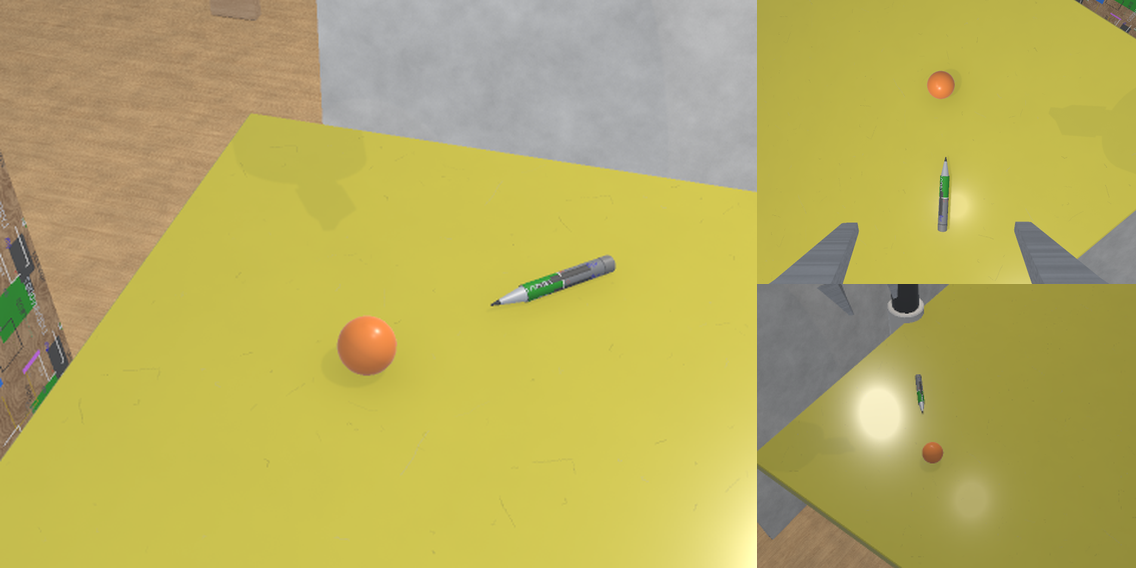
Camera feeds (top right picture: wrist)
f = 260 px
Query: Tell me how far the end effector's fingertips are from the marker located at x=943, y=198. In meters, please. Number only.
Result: 0.26
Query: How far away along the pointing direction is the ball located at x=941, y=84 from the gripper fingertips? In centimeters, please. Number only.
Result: 26
